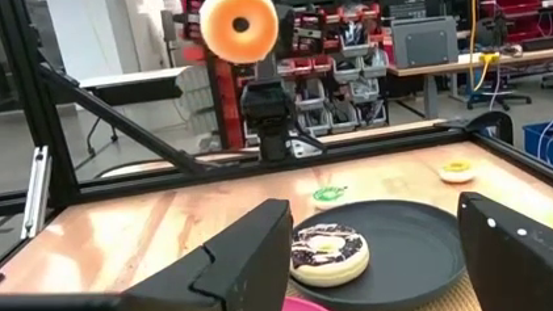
From where this photo was taken, how far away is the spot at pixel x=79, y=45, in m?
4.96 metres
What's the range from the camera to the spot at pixel x=146, y=117, in m?
3.46 metres
what depth is the spot at pixel x=539, y=54 at
Report lengths in m.
2.16 metres
